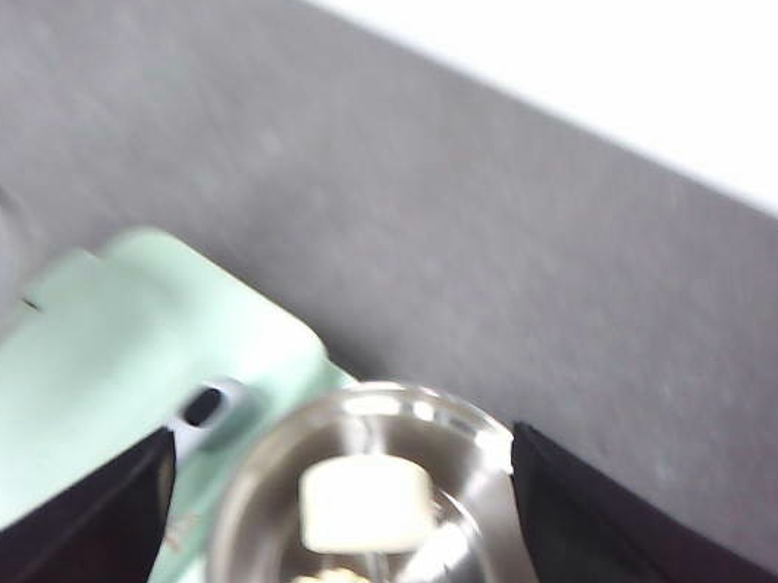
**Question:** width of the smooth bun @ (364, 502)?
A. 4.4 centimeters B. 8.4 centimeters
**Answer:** A

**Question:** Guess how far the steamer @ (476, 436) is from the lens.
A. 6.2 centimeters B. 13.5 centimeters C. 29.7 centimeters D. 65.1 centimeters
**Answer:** C

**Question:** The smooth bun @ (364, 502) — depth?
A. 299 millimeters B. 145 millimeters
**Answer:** A

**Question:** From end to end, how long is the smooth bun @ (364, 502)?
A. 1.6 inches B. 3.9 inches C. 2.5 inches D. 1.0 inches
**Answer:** C

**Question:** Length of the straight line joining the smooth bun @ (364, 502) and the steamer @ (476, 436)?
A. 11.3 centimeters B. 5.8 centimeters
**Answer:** B

